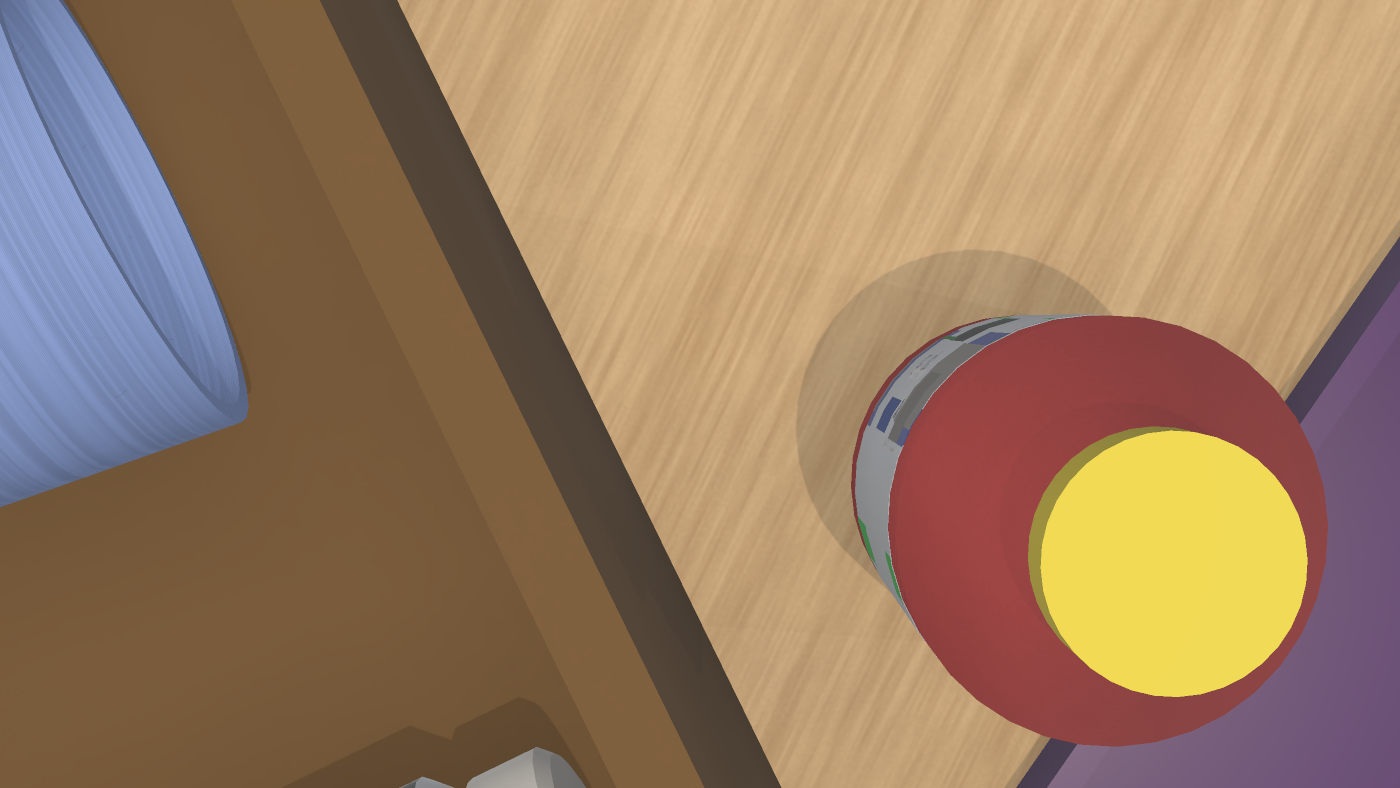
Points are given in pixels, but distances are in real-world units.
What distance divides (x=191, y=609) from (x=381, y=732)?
0.038 meters

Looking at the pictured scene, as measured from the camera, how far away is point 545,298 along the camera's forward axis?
49.8 cm

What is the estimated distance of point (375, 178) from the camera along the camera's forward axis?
328 millimetres

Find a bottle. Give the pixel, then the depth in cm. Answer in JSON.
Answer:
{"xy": [1092, 521], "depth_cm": 33.3}

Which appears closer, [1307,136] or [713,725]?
[713,725]

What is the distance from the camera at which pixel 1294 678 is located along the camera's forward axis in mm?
496

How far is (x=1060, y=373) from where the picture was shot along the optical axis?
0.371 m

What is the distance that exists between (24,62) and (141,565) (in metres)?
0.085

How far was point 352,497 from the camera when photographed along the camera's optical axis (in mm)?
496

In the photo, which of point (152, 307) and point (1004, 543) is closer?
point (1004, 543)

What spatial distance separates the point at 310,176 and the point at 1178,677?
21.1 centimetres

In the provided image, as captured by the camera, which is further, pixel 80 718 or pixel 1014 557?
pixel 80 718

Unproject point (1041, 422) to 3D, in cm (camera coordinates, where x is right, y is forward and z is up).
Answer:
(4.2, 36.3, -0.3)

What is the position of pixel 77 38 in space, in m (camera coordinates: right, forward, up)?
(-0.101, 0.481, 0.058)

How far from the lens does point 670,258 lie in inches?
19.60

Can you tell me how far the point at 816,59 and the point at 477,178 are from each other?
0.206 feet

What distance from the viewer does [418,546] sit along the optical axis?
49.6 cm

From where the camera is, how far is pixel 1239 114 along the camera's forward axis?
0.497 meters
